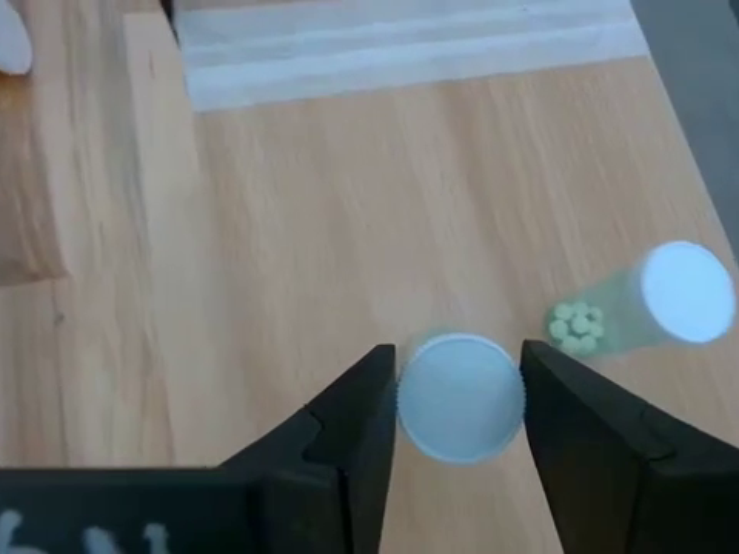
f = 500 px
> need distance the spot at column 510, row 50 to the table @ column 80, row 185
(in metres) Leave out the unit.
0.269
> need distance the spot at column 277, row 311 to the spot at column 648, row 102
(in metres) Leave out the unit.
0.179
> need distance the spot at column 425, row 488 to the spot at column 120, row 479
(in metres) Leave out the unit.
0.136
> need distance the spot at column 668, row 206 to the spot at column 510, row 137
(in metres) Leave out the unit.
0.072
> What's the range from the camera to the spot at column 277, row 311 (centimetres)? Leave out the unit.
16.7
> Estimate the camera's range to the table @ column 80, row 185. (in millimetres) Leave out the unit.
324
